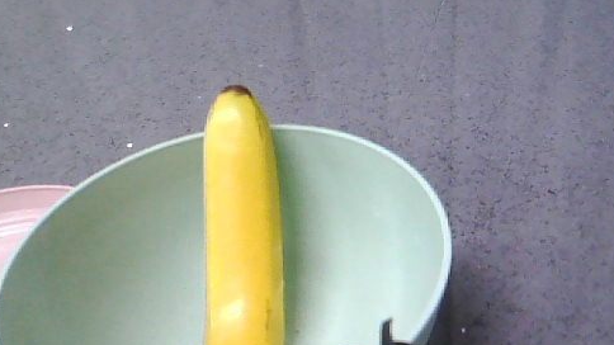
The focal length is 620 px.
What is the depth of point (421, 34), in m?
0.645
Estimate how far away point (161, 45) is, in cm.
66.7
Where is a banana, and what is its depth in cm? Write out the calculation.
Pixel: (240, 180)
Endpoints: (206, 258), (282, 258)
Span in pixels = 282 - 206 = 76 px
True span ≈ 3.8 cm
Distance from the camera = focal length * true span / span in pixels = 620 * 3.8 / 76 = 31.0 cm
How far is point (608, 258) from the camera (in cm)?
39.3
